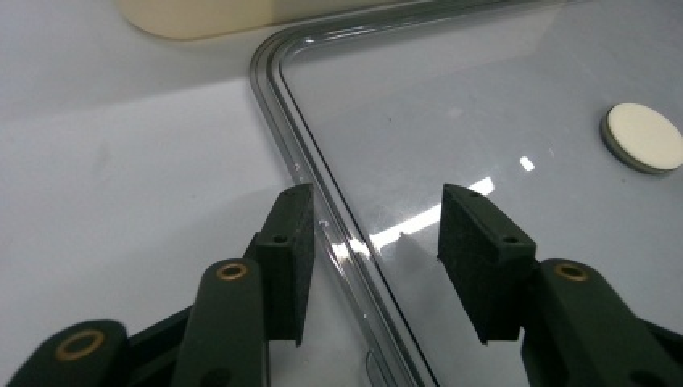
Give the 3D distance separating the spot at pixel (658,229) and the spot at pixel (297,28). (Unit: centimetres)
16.9

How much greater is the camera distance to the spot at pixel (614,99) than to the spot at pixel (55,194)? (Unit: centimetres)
6.3

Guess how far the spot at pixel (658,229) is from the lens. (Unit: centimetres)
13.6

